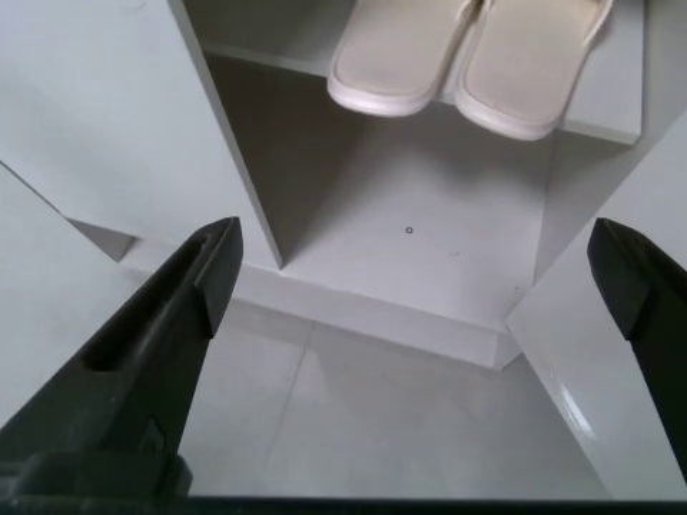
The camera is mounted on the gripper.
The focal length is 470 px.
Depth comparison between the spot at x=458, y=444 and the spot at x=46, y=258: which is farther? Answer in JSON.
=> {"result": "spot at x=46, y=258"}
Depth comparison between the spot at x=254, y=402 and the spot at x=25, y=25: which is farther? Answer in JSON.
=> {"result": "spot at x=254, y=402"}
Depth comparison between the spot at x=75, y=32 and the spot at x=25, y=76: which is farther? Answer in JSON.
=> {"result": "spot at x=25, y=76"}
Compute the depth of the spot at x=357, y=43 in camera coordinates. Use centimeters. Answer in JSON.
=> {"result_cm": 32.7}
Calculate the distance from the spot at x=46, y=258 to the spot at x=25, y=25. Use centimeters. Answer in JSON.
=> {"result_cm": 51.9}
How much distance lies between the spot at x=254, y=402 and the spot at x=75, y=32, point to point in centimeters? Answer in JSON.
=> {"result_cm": 46.9}
